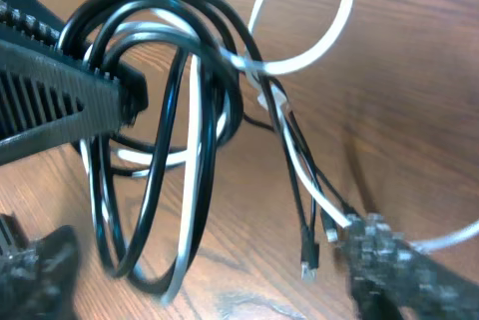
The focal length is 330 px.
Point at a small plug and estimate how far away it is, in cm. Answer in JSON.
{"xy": [308, 245], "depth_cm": 32.6}
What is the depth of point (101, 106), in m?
0.109
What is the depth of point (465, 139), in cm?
31.2
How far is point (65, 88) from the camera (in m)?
0.108
